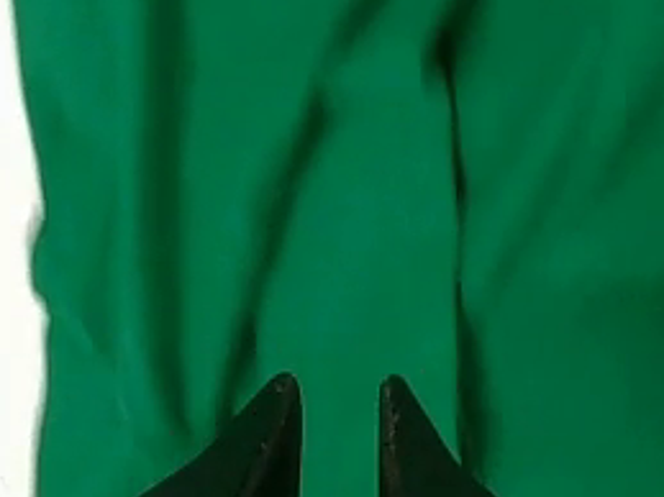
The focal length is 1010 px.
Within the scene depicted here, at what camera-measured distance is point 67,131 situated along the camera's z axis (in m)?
0.294

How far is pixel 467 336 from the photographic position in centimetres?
24.6

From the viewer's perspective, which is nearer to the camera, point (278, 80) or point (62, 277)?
point (278, 80)

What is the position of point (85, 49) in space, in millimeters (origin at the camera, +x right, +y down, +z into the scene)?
(-68, -55, 284)

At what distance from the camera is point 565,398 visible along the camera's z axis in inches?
9.33

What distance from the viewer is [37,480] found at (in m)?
0.377

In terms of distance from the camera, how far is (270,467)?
0.124 metres

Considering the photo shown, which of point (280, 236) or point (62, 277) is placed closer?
point (280, 236)

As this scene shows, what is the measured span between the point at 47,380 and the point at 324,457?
120 millimetres

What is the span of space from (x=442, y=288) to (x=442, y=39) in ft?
0.196

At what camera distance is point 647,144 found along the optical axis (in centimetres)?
20.7

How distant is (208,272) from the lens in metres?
0.282

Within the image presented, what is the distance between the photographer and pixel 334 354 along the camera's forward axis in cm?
27.2

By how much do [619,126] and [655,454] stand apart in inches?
3.06

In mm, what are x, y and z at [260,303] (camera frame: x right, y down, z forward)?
(-20, 15, 281)

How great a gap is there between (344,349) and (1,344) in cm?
15.8

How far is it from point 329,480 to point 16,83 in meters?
0.154

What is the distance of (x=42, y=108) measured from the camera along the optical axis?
0.979 ft

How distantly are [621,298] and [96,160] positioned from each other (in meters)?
0.154

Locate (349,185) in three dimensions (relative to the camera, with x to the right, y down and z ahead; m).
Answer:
(0.005, -0.015, 0.252)
